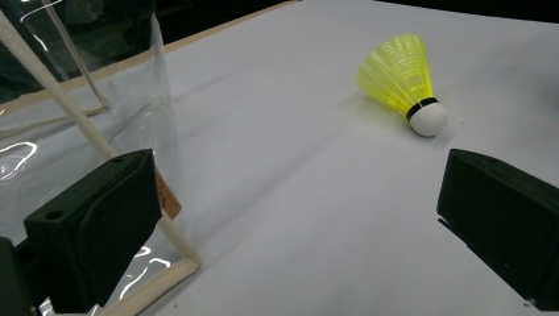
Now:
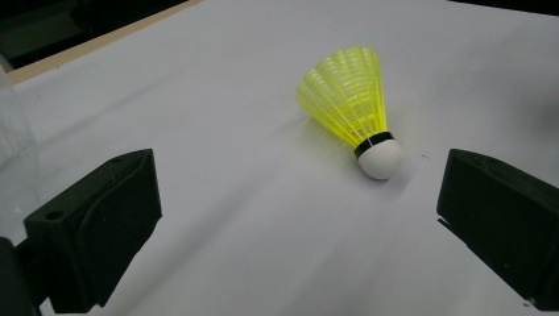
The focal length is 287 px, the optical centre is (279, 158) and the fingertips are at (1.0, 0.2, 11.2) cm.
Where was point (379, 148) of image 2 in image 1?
[428, 108]
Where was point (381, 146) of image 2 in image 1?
[430, 107]
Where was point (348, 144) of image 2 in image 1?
[400, 112]
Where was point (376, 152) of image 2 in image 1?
[426, 111]
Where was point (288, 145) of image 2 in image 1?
[348, 114]
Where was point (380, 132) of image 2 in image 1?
[428, 97]
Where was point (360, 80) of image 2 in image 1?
[412, 59]
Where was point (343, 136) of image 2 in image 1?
[397, 103]
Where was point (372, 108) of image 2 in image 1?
[421, 80]
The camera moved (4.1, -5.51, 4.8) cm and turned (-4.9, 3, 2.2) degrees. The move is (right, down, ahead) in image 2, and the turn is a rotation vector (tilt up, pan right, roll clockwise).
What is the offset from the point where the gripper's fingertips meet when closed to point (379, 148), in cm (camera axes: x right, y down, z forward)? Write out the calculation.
Same point in image 1: (428, 108)
Lens distortion: small
With the camera's turn undone = (428, 108) rotated by (4.9, -3, -2.2) degrees = (410, 78)
Parallax in y = 78 - 148 = -70 px
Pixels from centre = 78 - 158 = -80 px
Depth = (focal length * move down - pixels from centre * move ahead) / parallax = (287 * (-5.51) - (-80) * 4.8) / (-70) = (-1581.37 - (-384)) / (-70) = -1197.37 / (-70) = 17.1 cm
Right of the camera = (x - centre x) * depth / focal length = (379 - 279) * 17.1 / 287 = 6.0 cm
Down from the camera = (y - centre y) * depth / focal length = (148 - 158) * 17.1 / 287 = -0.6 cm
From the fingertips = (right, down, depth) - fingertips = (6.0, -0.6, 17.1) - (1.0, 0.2, 11.2) = (5.0, -0.8, 5.9) cm
Would the fingertips close on that exact spot? no
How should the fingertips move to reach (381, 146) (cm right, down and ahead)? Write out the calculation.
Same point in image 1: (430, 107)
Lens distortion: small
With the camera's turn undone = (430, 107) rotated by (4.9, -3, -2.2) degrees = (412, 77)
Parallax in y = 77 - 146 = -69 px
Pixels from centre = 77 - 158 = -81 px
Depth = (focal length * move down - pixels from centre * move ahead) / parallax = (287 * (-5.51) - (-81) * 4.8) / (-69) = (-1581.37 - (-388.8)) / (-69) = -1192.57 / (-69) = 17.3 cm
Right of the camera = (x - centre x) * depth / focal length = (381 - 279) * 17.3 / 287 = 6.1 cm
Down from the camera = (y - centre y) * depth / focal length = (146 - 158) * 17.3 / 287 = -0.7 cm
From the fingertips = (right, down, depth) - fingertips = (6.1, -0.7, 17.3) - (1.0, 0.2, 11.2) = (5.1, -0.9, 6.1) cm
Would the fingertips close on that exact spot? no
